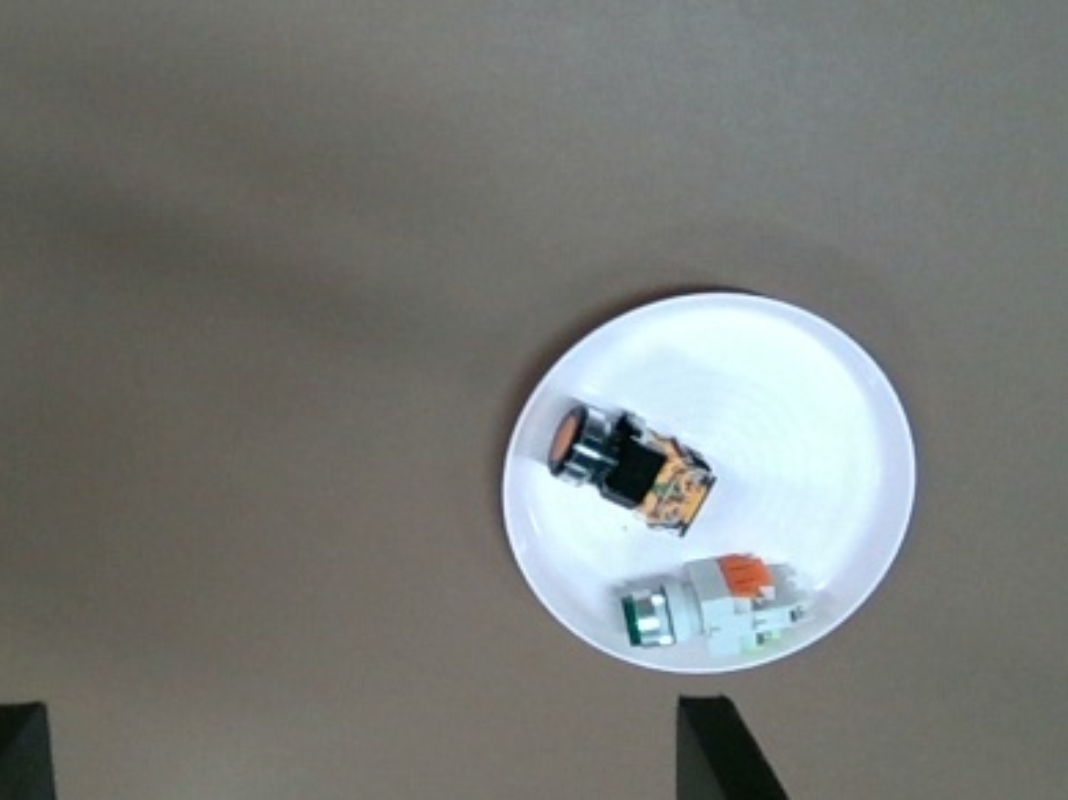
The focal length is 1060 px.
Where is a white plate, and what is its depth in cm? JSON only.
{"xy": [795, 417], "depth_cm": 47.9}
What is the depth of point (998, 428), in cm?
48.2
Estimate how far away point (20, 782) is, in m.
0.138
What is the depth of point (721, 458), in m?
0.487
